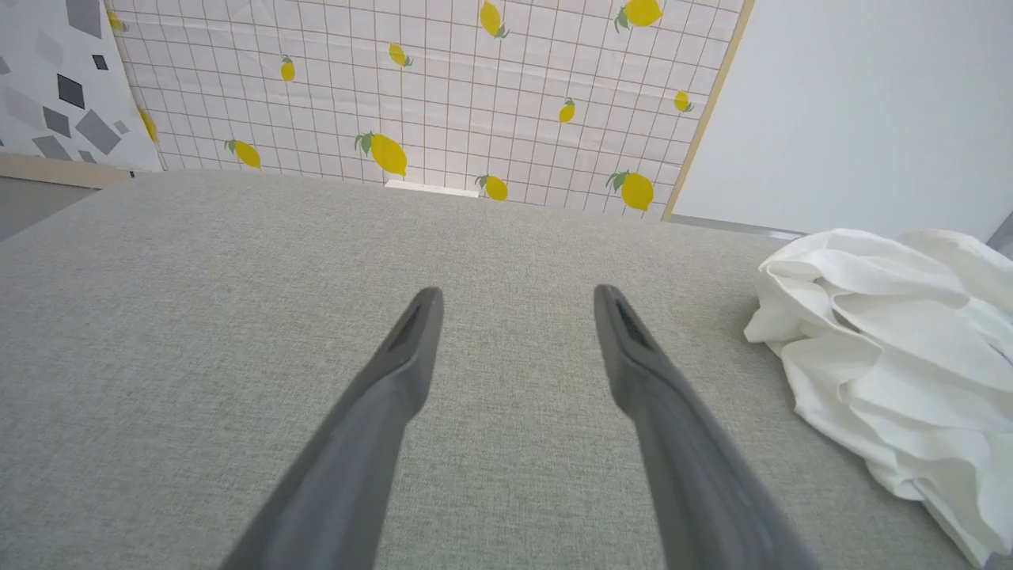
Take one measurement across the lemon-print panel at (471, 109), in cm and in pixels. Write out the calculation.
Actual size: about 125.1 cm
Edge pixels: (142, 109), (704, 109)
Apparent size = 704 - 142 = 562 px
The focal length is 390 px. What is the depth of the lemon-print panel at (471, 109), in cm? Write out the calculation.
Distance from the camera = focal length * actual size / apparent size = 390 * 125.1 / 562 = 86.8 cm
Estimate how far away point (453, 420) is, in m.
0.19
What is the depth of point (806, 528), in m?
0.17
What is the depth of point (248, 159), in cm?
91.4
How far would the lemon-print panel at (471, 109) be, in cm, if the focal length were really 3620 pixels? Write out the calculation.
Distance from the camera = focal length * actual size / apparent size = 3620 * 125.1 / 562 = 805.8 cm
